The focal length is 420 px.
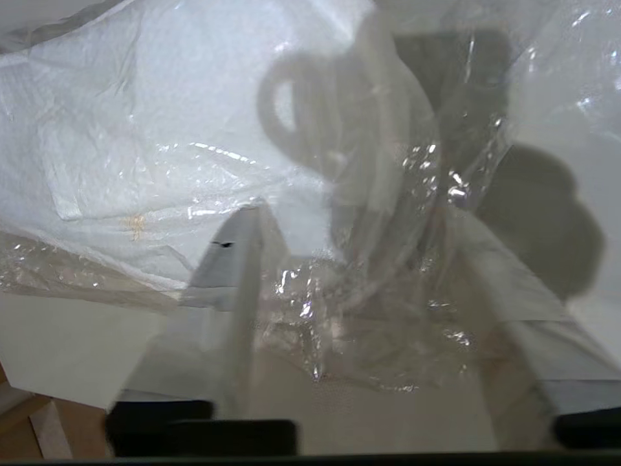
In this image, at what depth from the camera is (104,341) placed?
0.932 ft

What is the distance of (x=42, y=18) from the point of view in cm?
22.9

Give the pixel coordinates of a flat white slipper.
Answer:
[92, 148]

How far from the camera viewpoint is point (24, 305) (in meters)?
0.316

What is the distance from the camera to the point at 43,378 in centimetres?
33.8

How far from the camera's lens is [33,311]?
12.33 inches

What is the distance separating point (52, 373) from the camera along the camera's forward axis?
0.328 metres
